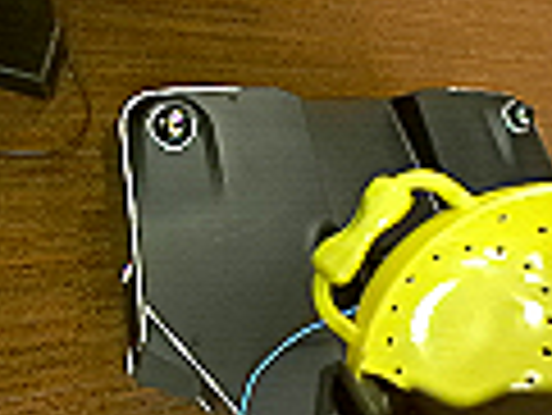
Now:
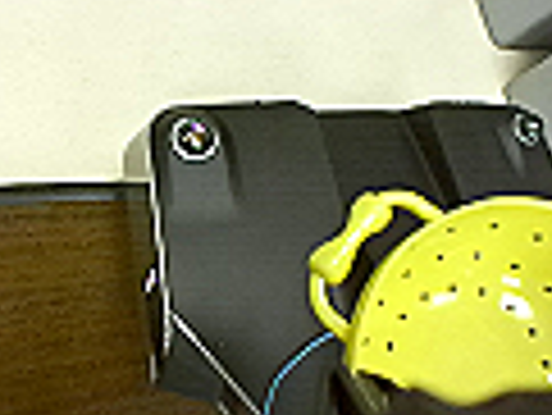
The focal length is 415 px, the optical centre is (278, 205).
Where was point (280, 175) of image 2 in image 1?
[262, 164]
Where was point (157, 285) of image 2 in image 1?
[133, 278]
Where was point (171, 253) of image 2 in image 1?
[147, 245]
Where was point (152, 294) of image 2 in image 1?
[129, 287]
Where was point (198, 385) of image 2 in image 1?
[177, 380]
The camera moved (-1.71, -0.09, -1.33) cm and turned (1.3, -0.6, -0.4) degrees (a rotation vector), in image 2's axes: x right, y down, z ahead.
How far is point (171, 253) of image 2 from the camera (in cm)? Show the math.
Same point in image 1: (147, 245)
Lens distortion: small
With the camera's turn undone = (147, 245) rotated by (-1.3, 0.6, 0.4) degrees = (151, 253)
Shift in x = 151 - 171 = -20 px
Pixels from centre = 151 - 278 = -127 px
Depth = (focal length * move right - pixels from centre * move ahead) / shift = (415 * (-1.71) - (-127) * (-1.33)) / (-20) = (-709.65 - 168.91) / (-20) = -878.56 / (-20) = 43.9 cm
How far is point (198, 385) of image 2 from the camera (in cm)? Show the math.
Same point in image 1: (177, 380)
Lens distortion: small
With the camera's turn undone = (177, 380) rotated by (-1.3, 0.6, 0.4) degrees = (179, 390)
Shift in x = 179 - 198 = -19 px
Pixels from centre = 179 - 278 = -99 px
Depth = (focal length * move right - pixels from centre * move ahead) / shift = (415 * (-1.71) - (-99) * (-1.33)) / (-19) = (-709.65 - 131.67) / (-19) = -841.32 / (-19) = 44.3 cm
